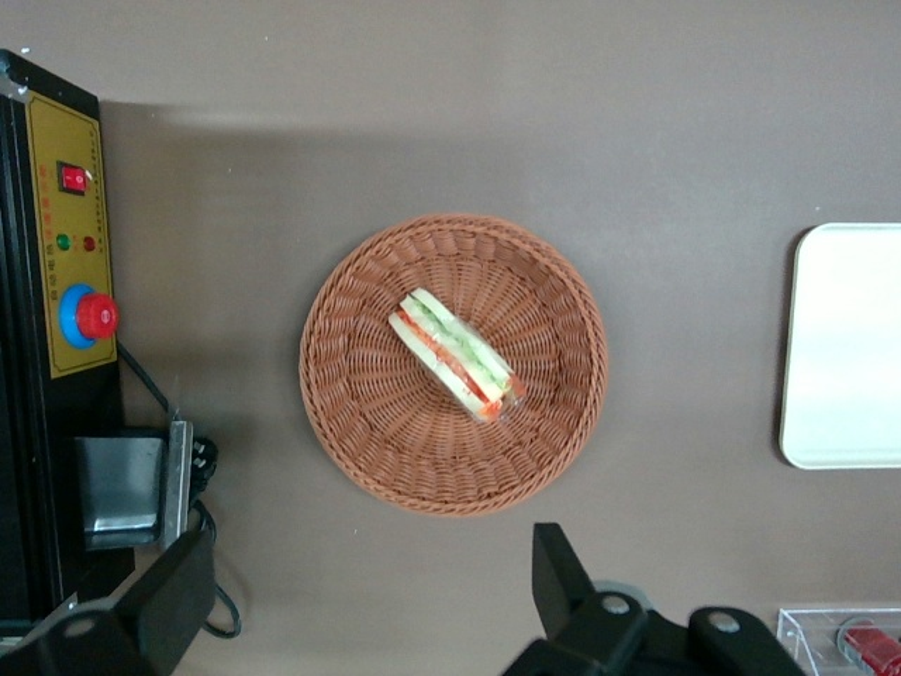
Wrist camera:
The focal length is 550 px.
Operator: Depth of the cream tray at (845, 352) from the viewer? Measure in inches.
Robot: Around 22.9 in.
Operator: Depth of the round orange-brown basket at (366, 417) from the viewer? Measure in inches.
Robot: Around 22.4 in.
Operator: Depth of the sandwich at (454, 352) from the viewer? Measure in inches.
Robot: Around 19.9 in.
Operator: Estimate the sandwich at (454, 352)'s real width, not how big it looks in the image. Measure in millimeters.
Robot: About 54 mm across.
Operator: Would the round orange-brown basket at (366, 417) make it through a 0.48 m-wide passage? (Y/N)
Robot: Y
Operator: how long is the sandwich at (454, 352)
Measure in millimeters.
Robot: 139 mm, roughly.
